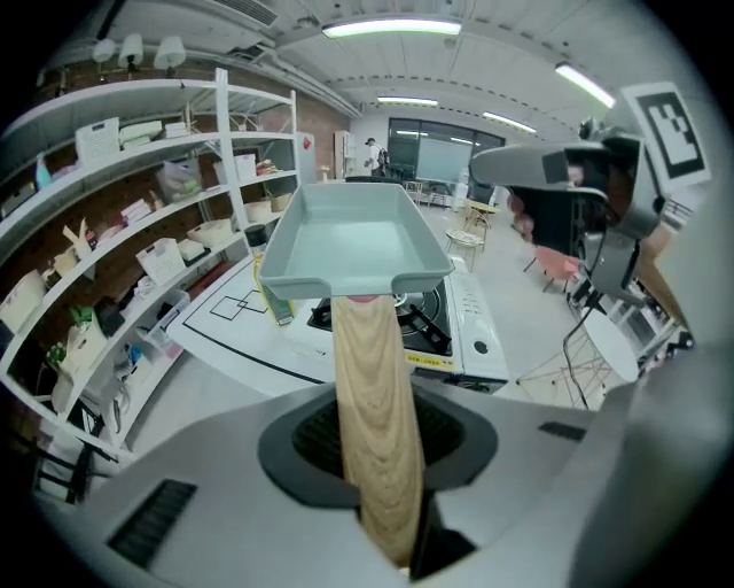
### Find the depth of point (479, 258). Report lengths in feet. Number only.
7.9

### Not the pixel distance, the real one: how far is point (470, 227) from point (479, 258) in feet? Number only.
4.5

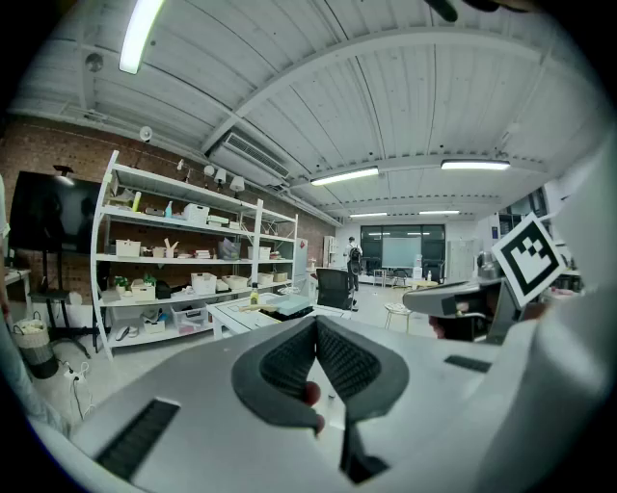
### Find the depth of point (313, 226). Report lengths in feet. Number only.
16.6

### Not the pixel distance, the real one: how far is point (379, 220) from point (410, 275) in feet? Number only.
8.4

